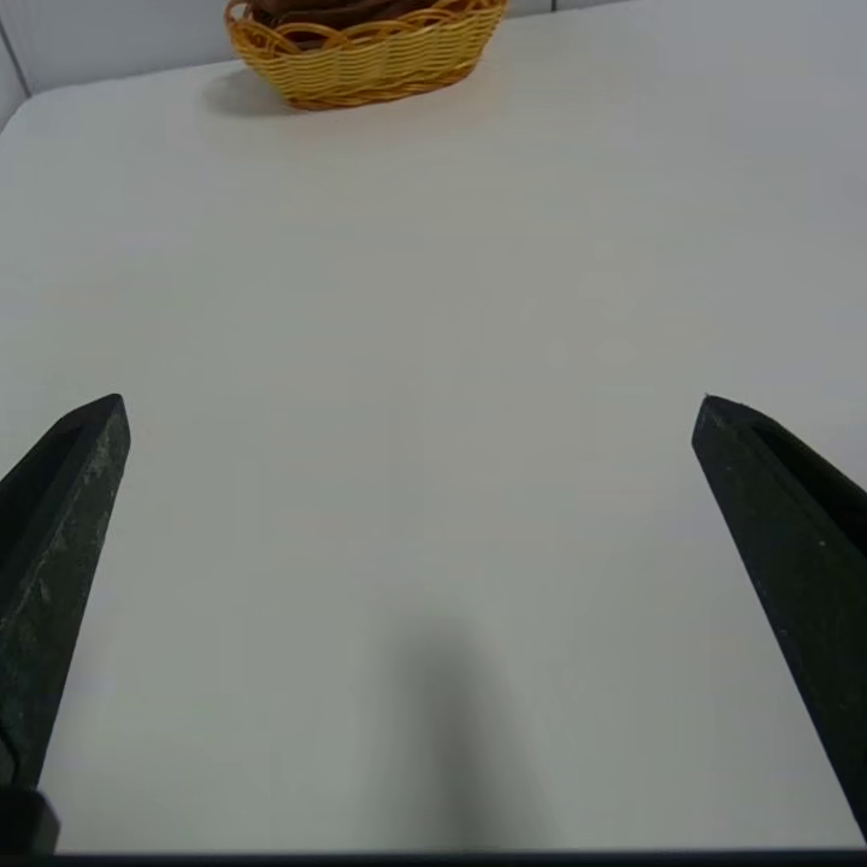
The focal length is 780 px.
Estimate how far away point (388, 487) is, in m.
0.259
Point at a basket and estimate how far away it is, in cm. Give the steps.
Position in the image: (376, 62)
Opposite edges: (239, 54), (479, 54)
Size in pixels = 479 - 239 = 240 px
Actual size ≈ 14.5 cm
Depth = focal length × actual size / size in pixels = 780 × 14.5 / 240 = 47.1 cm
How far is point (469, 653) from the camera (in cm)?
21.2
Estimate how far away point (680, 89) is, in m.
0.444
